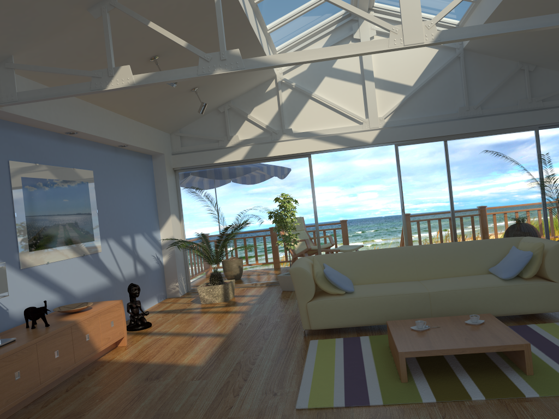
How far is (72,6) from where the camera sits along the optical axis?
11.8 ft

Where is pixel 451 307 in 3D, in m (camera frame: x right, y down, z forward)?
(1.49, 0.85, 4.21)

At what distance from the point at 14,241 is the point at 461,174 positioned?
232 inches

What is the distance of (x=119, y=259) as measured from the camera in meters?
5.99

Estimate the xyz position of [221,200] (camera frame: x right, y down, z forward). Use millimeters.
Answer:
(-927, -144, 7720)

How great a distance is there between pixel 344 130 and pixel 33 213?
15.0 feet

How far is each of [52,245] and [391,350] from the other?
3255 millimetres

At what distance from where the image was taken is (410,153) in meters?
7.29

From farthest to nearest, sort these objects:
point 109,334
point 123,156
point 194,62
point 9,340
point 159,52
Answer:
point 123,156, point 194,62, point 159,52, point 109,334, point 9,340

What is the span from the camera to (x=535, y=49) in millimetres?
6497

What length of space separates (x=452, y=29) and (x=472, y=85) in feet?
13.8

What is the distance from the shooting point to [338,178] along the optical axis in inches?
550

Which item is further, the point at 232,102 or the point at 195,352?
the point at 232,102

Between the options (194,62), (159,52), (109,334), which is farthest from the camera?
(194,62)

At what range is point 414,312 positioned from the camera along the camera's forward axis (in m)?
4.25

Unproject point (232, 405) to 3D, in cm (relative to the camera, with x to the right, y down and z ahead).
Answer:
(-30, 123, 304)

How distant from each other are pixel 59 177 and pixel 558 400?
4563mm

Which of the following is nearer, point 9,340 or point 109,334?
point 9,340

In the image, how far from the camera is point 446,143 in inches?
285

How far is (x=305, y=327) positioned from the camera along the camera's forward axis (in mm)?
4426

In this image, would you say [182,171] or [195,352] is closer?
[195,352]

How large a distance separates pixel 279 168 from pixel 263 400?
4.89 metres

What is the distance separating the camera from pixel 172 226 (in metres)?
7.40
